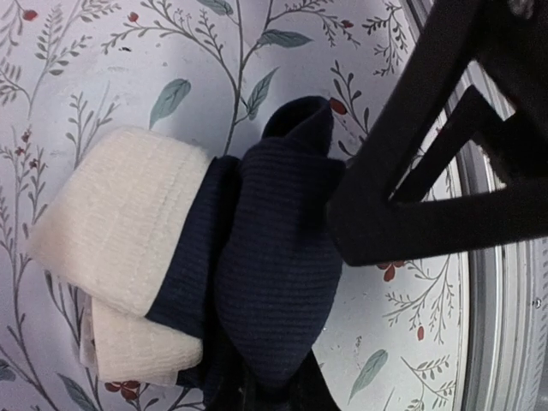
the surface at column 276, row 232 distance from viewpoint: 0.07 m
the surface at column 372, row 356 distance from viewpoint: 0.12 m
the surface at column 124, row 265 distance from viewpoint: 0.07 m
